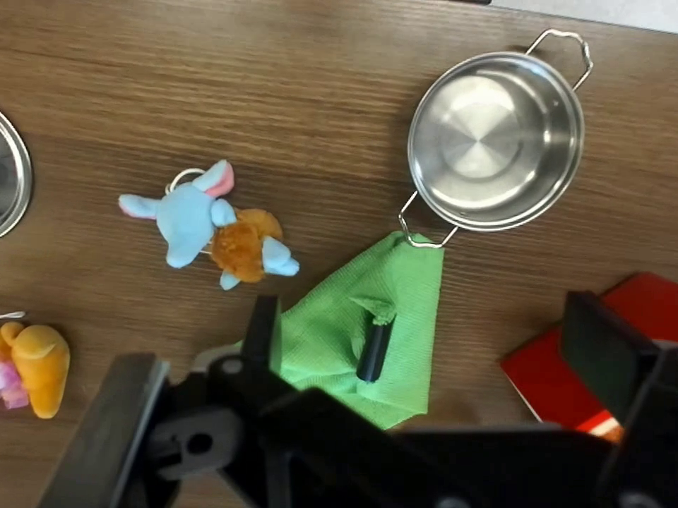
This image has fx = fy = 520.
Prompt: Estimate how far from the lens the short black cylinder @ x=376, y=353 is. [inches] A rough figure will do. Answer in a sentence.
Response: The distance from the camera to the short black cylinder @ x=376, y=353 is 12 in.

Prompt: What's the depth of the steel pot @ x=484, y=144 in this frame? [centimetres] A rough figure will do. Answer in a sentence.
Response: In camera coordinates, the steel pot @ x=484, y=144 has a depth of 32 cm.

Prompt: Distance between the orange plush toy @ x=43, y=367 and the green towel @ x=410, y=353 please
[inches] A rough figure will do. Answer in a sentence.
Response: The orange plush toy @ x=43, y=367 and the green towel @ x=410, y=353 sit about 9 in from each other.

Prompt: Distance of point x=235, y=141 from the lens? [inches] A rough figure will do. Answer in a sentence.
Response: The estimated depth of point x=235, y=141 from the camera is 13 in.

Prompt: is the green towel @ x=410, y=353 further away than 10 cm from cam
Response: yes

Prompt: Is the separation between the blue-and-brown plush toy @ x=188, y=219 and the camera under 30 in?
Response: yes

